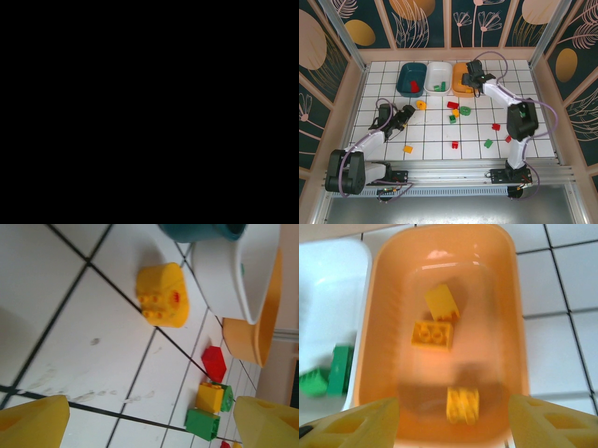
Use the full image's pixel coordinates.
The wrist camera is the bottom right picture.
(1) The orange tub at (506,317): left or right of the hand?
[A] right
[B] left
Solution: [A] right
(2) Tool tip moves 0.22 meters along its heading. Still short of the orange tub at (506,317) afterwards?
[A] Yes
[B] No
Solution: [B] No
